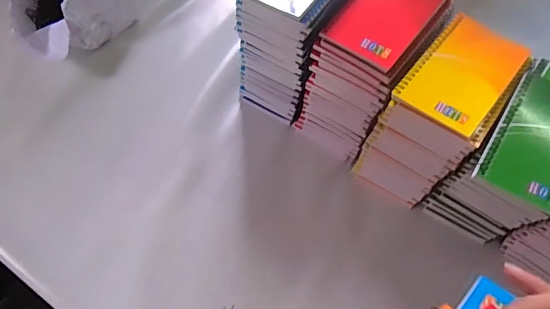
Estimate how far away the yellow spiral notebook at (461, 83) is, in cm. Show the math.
Edges: (492, 31), (429, 119)
Actual size ≈ 10.7 cm
Size in pixels = √((492 − 429)² + (119 − 31)²) = 108 px
Focal length ≈ 430 px
Depth = focal length × actual size ÷ size in pixels = 430 × 10.7 ÷ 108 = 42.6 cm
